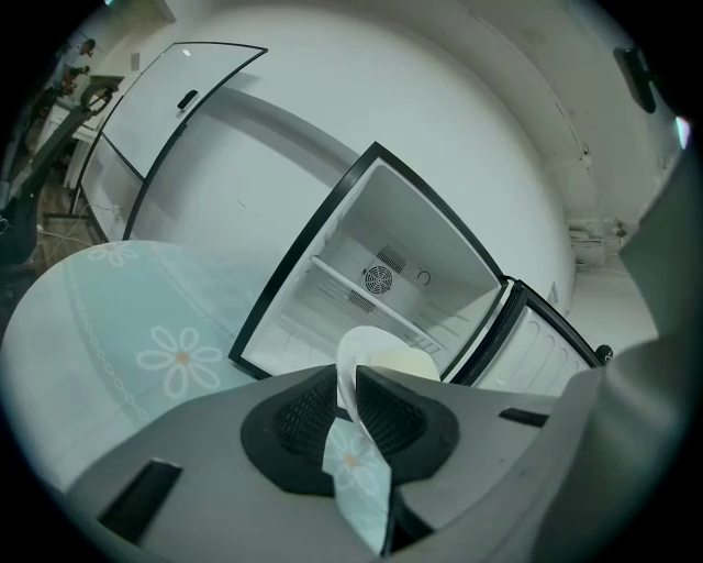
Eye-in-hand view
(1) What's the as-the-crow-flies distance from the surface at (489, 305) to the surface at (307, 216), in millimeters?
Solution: 843 mm
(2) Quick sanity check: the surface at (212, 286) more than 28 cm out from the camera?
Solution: yes
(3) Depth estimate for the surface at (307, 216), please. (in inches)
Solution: 32.1 in
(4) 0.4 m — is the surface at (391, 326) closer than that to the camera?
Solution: no
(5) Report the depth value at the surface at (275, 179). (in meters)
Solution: 0.761 m
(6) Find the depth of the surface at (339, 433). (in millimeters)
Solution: 281 mm
